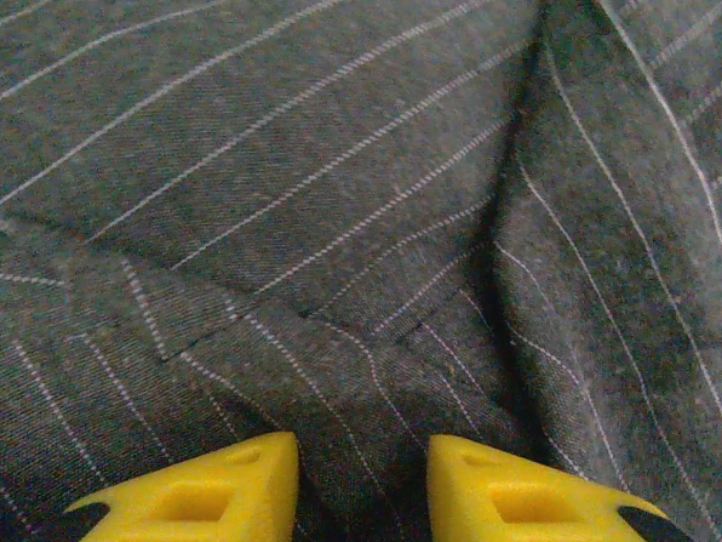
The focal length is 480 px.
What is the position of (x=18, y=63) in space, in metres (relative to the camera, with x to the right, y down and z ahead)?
(-0.060, -0.036, 0.083)

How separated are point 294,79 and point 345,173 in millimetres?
20

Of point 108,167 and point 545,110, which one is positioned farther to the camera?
point 545,110

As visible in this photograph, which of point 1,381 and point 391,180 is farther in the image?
point 391,180

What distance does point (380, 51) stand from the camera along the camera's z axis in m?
0.097

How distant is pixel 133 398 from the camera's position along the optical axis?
8.3cm

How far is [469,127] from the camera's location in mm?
105

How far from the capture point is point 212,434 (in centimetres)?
8.8

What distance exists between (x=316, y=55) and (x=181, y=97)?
0.027 meters

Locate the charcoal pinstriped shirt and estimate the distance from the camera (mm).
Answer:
(343, 170), 94 mm

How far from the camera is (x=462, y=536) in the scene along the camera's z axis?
65mm

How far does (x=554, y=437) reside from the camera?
0.319 ft

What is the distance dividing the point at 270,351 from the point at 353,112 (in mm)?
49

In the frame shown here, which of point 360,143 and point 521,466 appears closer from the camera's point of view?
point 521,466

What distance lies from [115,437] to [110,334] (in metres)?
0.018

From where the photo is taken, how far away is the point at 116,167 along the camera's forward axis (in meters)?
0.085

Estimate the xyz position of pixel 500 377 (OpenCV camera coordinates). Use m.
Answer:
(0.031, 0.024, 0.105)

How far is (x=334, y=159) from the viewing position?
3.68 inches
